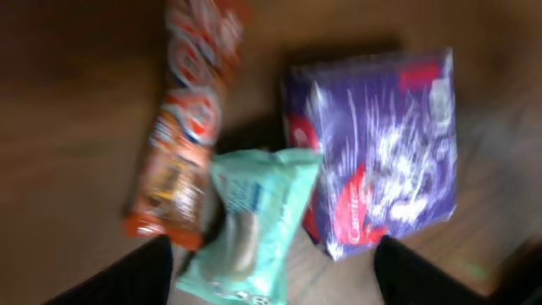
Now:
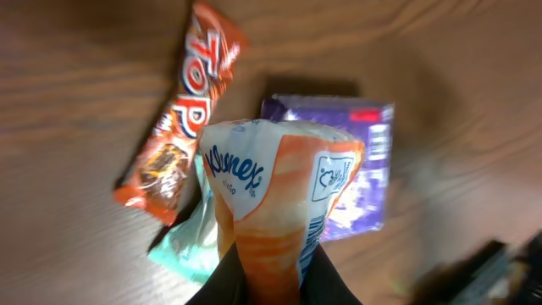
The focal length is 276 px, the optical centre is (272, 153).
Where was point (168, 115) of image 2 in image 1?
[163, 121]
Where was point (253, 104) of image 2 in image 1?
[269, 84]
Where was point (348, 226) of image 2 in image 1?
[412, 223]
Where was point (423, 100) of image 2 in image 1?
[489, 38]
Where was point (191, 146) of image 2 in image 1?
[201, 153]
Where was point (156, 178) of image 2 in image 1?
[165, 199]
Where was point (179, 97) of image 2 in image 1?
[172, 93]
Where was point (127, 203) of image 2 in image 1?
[139, 232]
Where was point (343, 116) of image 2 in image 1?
[389, 81]
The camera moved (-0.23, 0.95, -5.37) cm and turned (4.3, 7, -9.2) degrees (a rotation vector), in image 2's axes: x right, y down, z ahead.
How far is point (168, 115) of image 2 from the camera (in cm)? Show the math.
Match in image 1: (163, 121)
Lens distortion: small
Corrected for the turn = (163, 121) rotated by (-4.3, -7, 9.2) degrees = (128, 120)
Disparity in x = 128 − 168 = -40 px
Pixels from centre = 128 − 272 = -144 px
Depth = (focal length × move right − pixels from centre × move ahead) / disparity = (276 × (-0.23) − (-144) × (-5.37)) / (-40) = (-63.48 − 773.28) / (-40) = -836.76 / (-40) = 20.9 cm
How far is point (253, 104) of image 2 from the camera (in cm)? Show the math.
Match in image 1: (269, 84)
Lens distortion: small
Corrected for the turn = (269, 84) rotated by (-4.3, -7, 9.2) degrees = (245, 103)
Disparity in x = 245 − 253 = -8 px, too small to triangulate
Estimated depth ≈ 26.4 cm
